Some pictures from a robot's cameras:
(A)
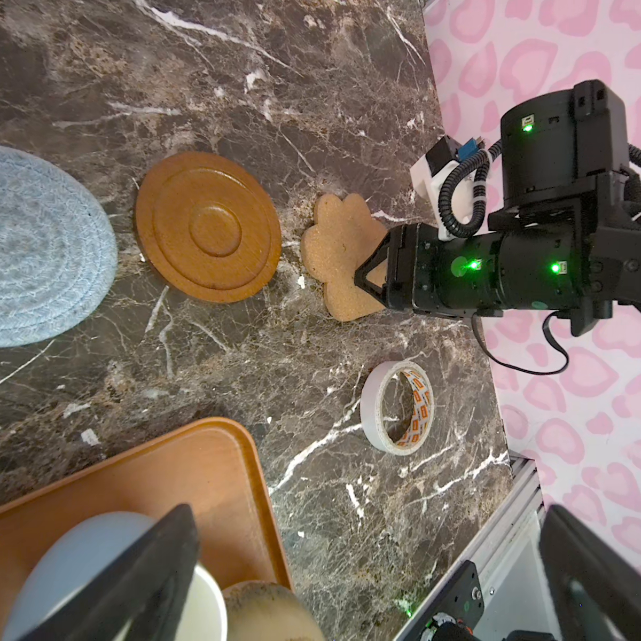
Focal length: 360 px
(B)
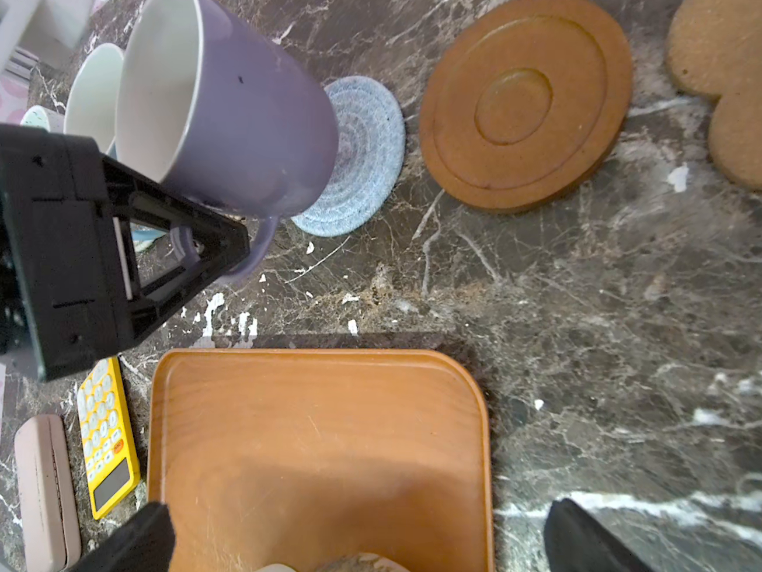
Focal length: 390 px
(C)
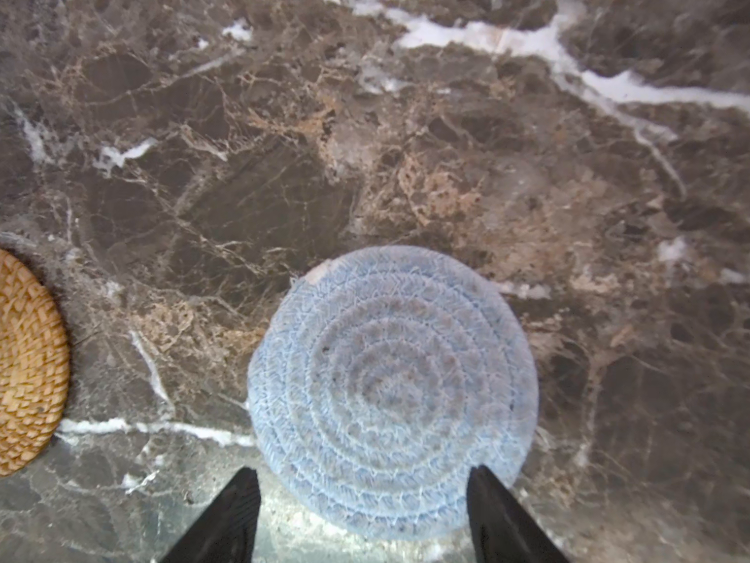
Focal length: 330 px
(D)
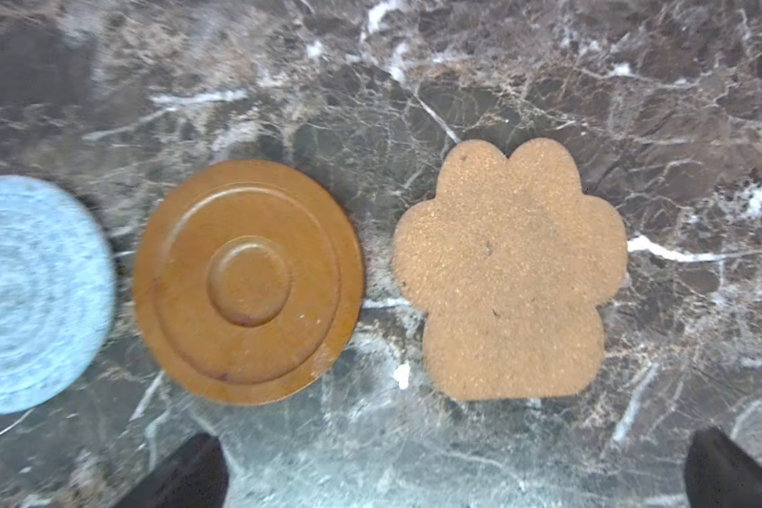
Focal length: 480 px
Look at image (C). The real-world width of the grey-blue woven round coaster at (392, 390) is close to 10.5 cm.
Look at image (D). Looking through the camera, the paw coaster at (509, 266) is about 23.9 cm away.
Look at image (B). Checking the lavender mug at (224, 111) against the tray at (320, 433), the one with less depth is the lavender mug.
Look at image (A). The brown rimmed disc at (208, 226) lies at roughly 27.9 cm from the camera.
